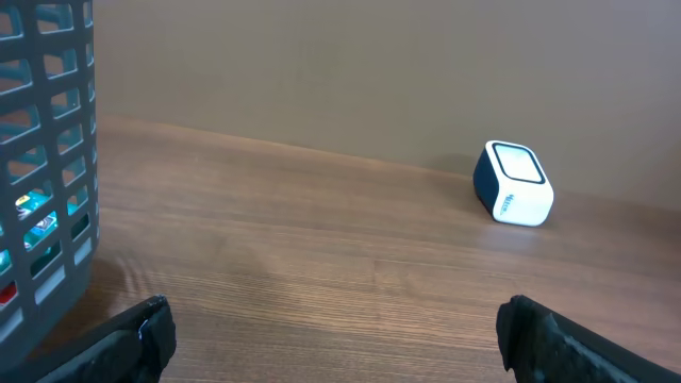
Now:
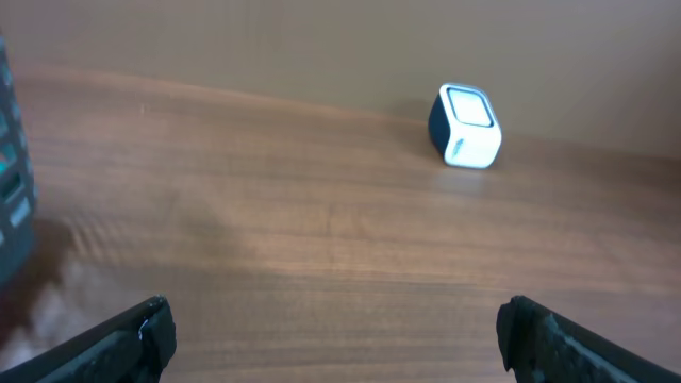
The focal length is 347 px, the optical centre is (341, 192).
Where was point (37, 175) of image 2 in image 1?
[101, 216]
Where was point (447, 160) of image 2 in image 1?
[496, 216]
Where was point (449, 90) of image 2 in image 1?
[495, 146]
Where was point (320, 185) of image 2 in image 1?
[365, 237]
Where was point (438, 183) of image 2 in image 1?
[488, 240]
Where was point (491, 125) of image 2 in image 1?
[542, 181]
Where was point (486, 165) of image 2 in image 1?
[539, 222]
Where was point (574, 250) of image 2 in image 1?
[650, 323]
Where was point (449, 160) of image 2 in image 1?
[498, 216]
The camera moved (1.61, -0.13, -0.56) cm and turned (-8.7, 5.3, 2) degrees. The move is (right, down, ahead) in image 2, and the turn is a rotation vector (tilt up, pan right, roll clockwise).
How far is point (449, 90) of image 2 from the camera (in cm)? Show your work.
Same point in image 1: (495, 146)
Lens distortion: small
With the camera's turn undone = (495, 146) rotated by (8.7, -5.3, -2) degrees = (460, 89)
Disparity in x = 460 - 449 = 11 px
Pixels from centre = 460 - 341 = 119 px
Depth = (focal length * move right - pixels from centre * move ahead) / disparity = (347 * 1.61 - 119 * (-0.56)) / 11 = (558.67 - (-66.64)) / 11 = 625.31 / 11 = 56.8 cm
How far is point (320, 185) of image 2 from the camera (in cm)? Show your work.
Same point in image 1: (365, 237)
Lens distortion: small
With the camera's turn undone = (365, 237) rotated by (8.7, -5.3, -2) degrees = (333, 184)
Disparity in x = 333 - 320 = 13 px
Pixels from centre = 333 - 341 = -8 px
Depth = (focal length * move right - pixels from centre * move ahead) / disparity = (347 * 1.61 - (-8) * (-0.56)) / 13 = (558.67 - 4.48) / 13 = 554.19 / 13 = 42.6 cm
